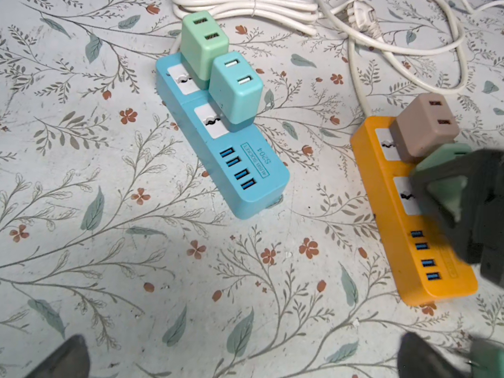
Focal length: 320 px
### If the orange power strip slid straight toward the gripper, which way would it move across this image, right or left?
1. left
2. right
1. left

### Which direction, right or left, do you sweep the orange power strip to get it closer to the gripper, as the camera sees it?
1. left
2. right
1. left

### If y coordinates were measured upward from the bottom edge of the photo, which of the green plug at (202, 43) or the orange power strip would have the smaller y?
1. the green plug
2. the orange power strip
2. the orange power strip

